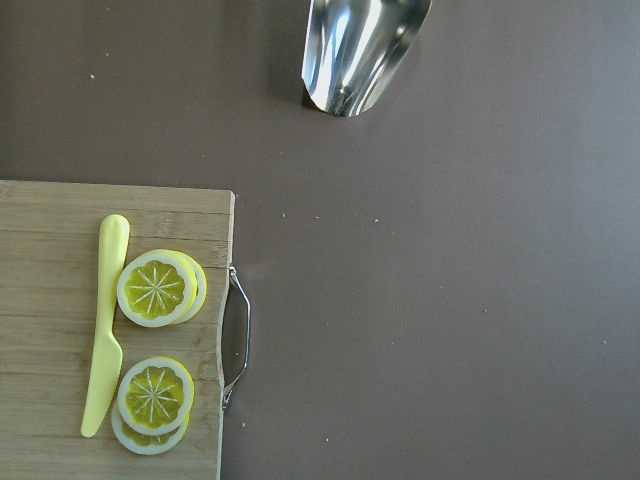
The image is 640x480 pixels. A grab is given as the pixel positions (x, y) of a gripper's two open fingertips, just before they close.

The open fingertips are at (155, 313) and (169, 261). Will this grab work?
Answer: No

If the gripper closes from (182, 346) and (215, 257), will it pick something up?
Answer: No

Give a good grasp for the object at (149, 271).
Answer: [[161, 237], [164, 338]]

